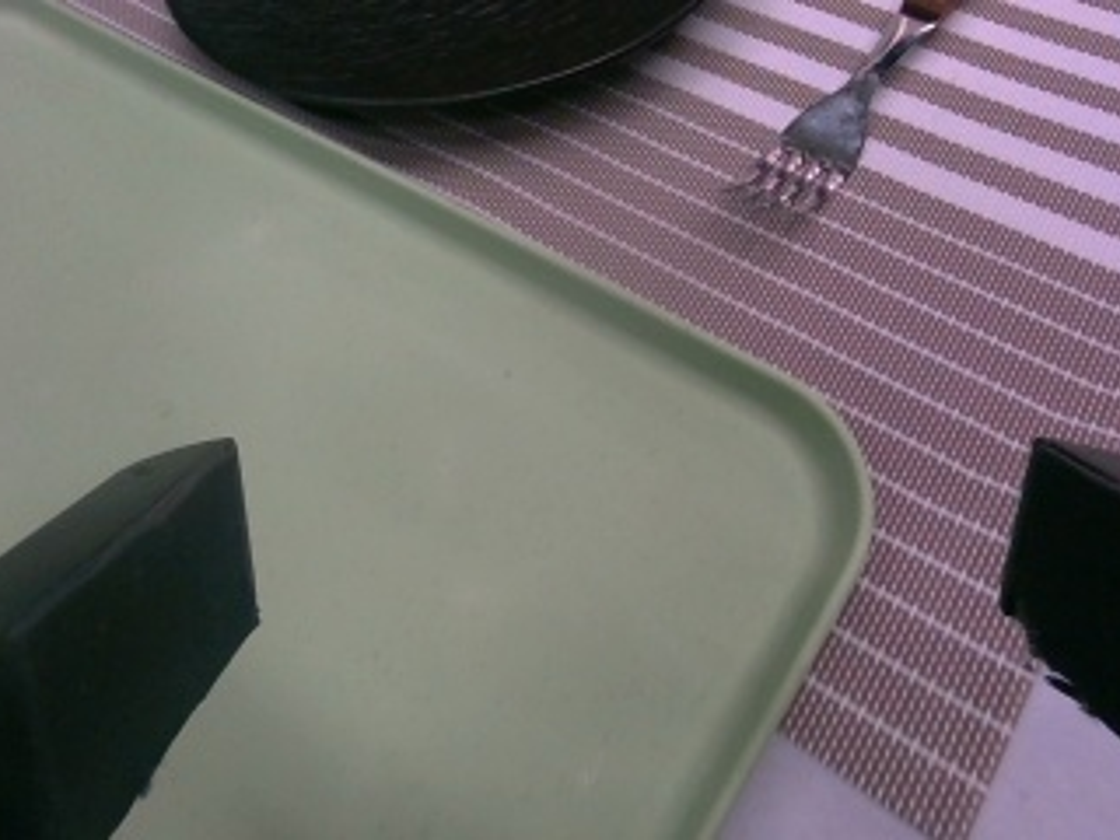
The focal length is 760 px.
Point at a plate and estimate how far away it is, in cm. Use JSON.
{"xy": [362, 54], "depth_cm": 24.4}
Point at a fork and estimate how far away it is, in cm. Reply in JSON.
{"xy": [799, 169], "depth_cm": 22.2}
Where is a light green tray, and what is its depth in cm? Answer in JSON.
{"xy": [131, 278], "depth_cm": 22.3}
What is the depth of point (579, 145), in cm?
23.3
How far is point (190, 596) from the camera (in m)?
0.076
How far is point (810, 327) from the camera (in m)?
0.199
